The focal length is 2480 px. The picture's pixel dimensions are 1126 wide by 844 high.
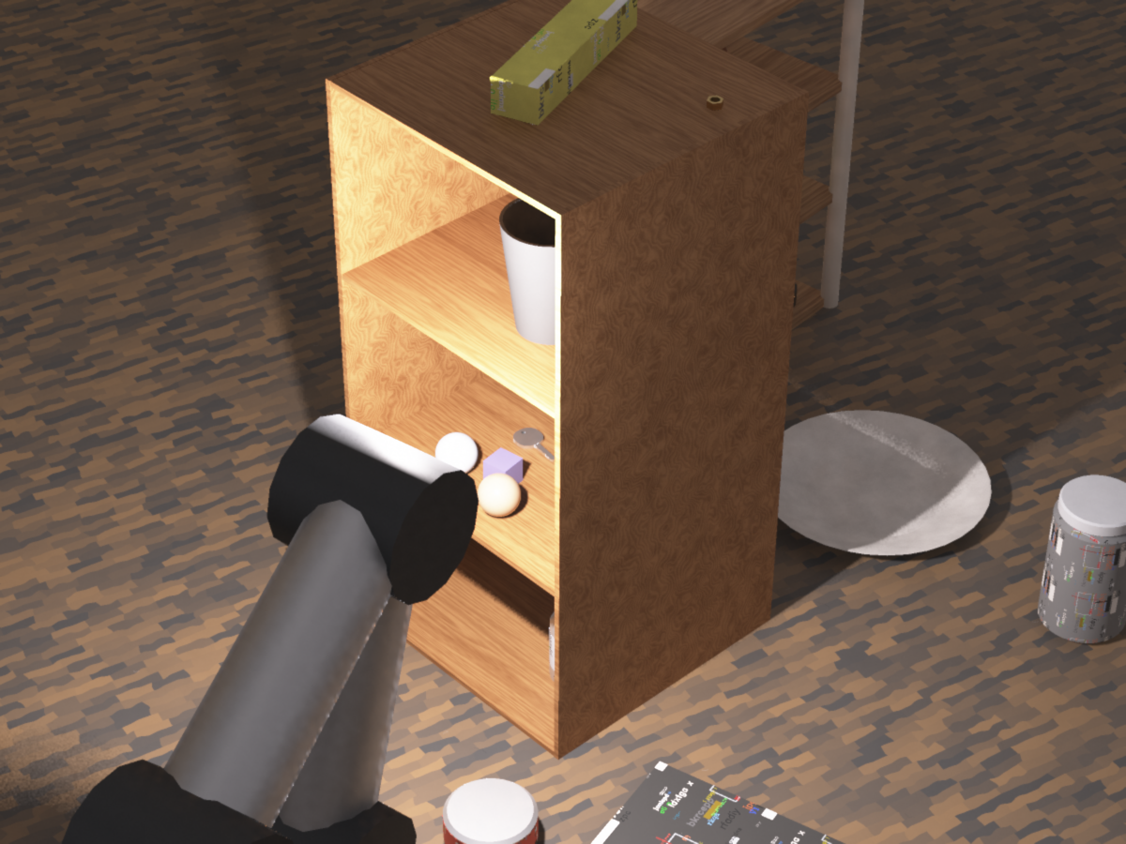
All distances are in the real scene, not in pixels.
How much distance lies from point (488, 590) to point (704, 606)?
24.4cm

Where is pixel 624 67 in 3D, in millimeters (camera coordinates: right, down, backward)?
(53, -304, -2126)

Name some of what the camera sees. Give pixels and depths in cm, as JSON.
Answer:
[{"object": "plate", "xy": [879, 483], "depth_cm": 262.3}, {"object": "ball", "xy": [499, 494], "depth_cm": 223.7}]

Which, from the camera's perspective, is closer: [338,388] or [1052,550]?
[1052,550]

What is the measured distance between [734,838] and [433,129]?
26.84 inches

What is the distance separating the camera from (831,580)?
8.216 ft

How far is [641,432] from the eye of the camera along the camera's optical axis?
2.15 m

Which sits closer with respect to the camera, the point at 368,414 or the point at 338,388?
the point at 368,414

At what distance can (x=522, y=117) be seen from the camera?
6.726 feet

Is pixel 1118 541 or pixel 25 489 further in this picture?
pixel 25 489

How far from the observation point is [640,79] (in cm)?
211.1

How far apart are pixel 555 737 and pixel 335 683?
56.3 cm

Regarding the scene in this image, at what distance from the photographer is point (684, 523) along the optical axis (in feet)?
7.43

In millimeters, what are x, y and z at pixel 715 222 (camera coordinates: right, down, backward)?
(128, -168, -2086)

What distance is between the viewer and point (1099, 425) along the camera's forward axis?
271.2 cm

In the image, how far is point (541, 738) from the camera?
2314 mm

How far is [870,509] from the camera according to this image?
2.59m

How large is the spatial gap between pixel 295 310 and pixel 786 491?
2.124 ft
